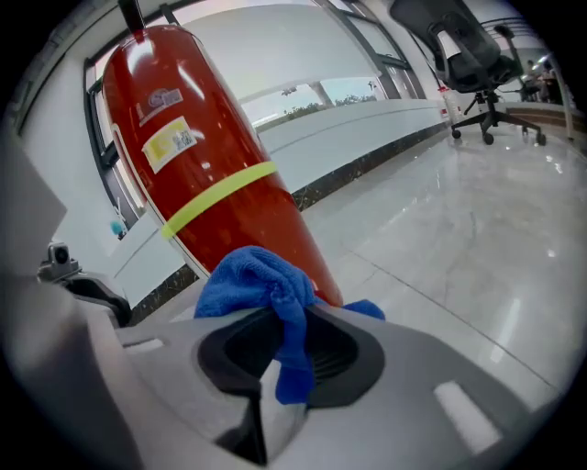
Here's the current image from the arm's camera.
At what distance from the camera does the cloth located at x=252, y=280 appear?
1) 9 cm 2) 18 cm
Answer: 1
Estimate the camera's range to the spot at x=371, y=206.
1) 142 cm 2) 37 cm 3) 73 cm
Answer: 2
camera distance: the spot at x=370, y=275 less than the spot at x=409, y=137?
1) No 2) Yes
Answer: 2
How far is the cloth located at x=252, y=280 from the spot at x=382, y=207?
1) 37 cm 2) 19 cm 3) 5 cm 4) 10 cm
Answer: 1
